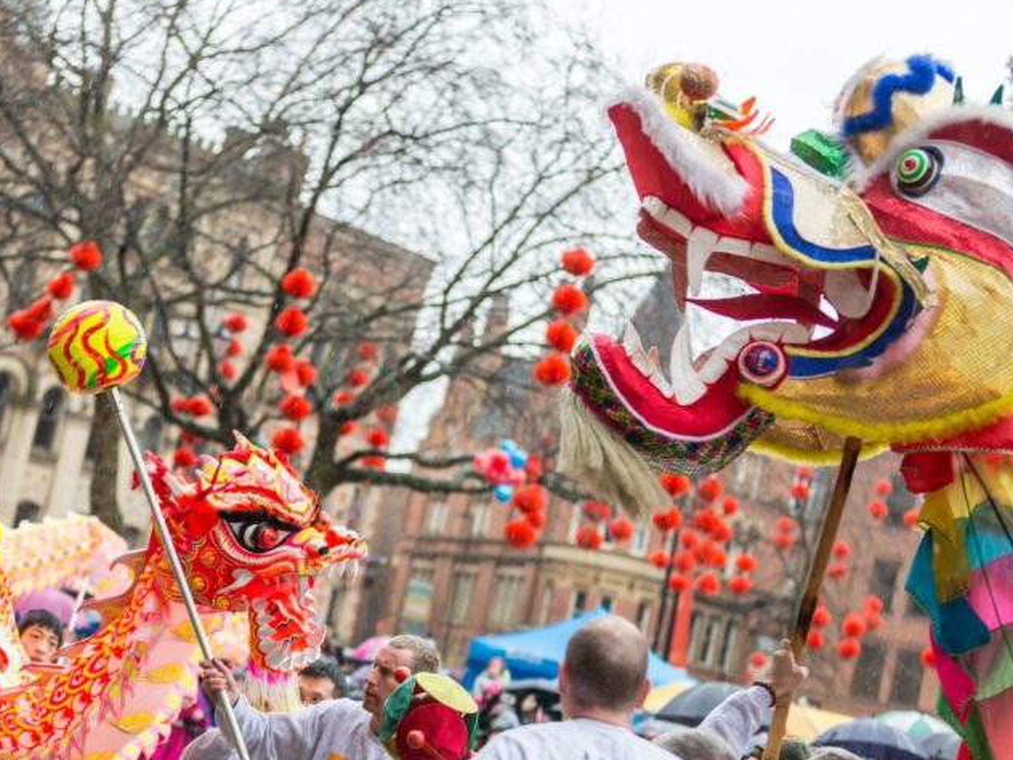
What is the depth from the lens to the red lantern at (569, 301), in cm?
1325.8
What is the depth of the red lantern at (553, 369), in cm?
1351.6
